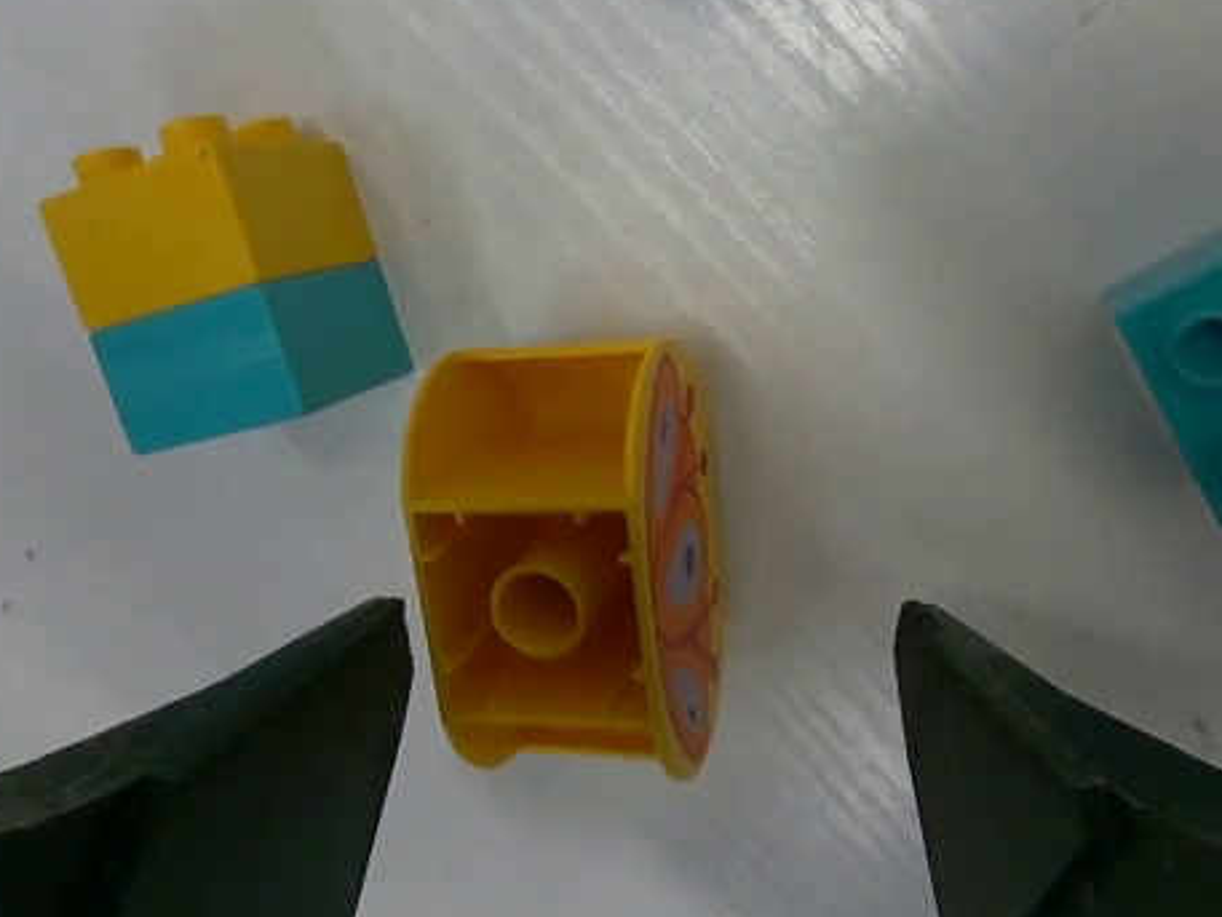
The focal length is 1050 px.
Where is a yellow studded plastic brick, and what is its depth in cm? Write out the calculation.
Pixel: (228, 209)
Opposite edges: (55, 244), (348, 170)
Apparent size = sqrt((348 - 55)**2 + (244 - 170)**2) = 302 px
Real size ~ 4.2 cm
Distance from the camera = focal length * real size / apparent size = 1050 * 4.2 / 302 = 14.6 cm
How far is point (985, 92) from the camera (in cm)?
14.1
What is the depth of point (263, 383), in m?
0.146
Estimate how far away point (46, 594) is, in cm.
21.0
